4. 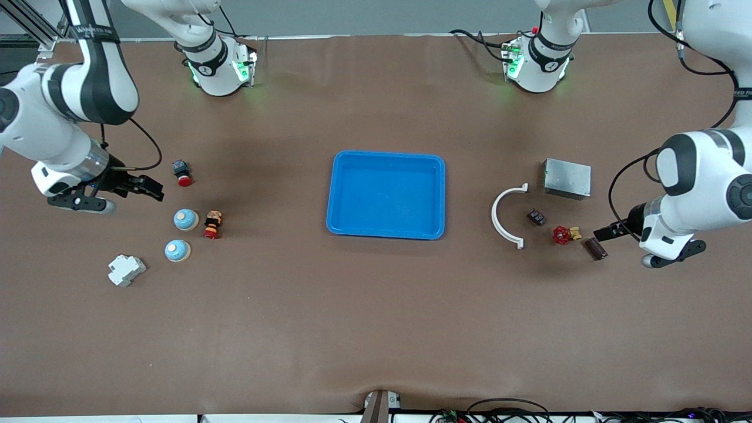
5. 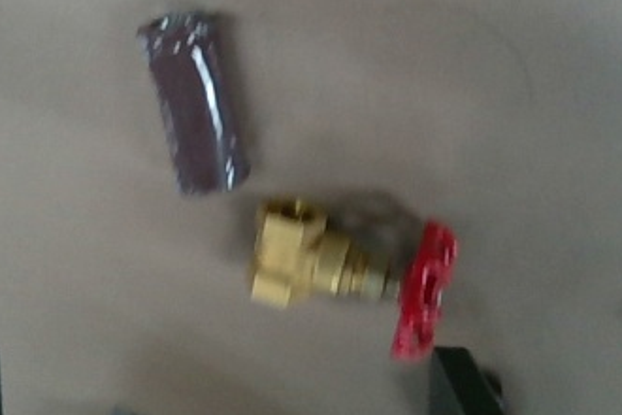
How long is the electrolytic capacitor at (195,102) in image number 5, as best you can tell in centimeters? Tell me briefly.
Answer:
6.7 cm end to end.
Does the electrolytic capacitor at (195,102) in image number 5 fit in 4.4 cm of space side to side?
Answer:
yep
